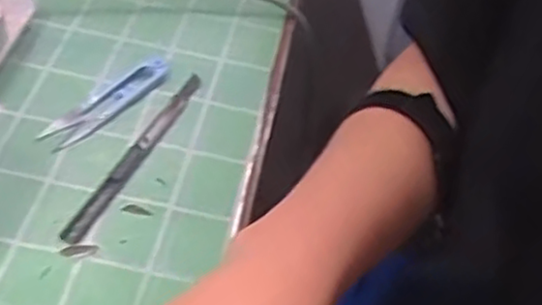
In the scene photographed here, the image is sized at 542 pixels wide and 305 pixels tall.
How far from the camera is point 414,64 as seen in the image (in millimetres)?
443

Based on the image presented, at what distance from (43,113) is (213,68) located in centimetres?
12.6

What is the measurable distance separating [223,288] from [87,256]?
12.4cm

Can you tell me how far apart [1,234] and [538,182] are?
28.8cm

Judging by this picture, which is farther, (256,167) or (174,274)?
(256,167)

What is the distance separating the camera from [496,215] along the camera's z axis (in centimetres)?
31.0

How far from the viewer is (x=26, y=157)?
446 millimetres

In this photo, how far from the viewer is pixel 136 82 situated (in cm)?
49.6

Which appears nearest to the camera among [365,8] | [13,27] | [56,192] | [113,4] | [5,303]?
[5,303]

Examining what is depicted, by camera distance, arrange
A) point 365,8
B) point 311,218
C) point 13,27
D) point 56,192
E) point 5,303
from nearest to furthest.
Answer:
point 311,218, point 5,303, point 56,192, point 13,27, point 365,8

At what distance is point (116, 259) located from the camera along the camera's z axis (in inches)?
15.83

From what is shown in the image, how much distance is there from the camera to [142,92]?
49.3 cm

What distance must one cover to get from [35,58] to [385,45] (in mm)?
478

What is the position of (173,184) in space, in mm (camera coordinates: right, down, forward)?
(-61, 20, 445)

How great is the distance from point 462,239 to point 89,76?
286 millimetres

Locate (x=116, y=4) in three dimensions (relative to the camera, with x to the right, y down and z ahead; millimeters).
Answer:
(-122, -117, 564)

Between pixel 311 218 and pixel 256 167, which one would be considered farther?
pixel 256 167

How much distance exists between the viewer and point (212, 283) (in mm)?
315

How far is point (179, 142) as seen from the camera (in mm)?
469

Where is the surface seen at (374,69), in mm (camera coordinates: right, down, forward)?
(129, -105, 901)

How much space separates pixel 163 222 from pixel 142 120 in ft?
0.281

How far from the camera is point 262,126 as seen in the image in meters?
0.490
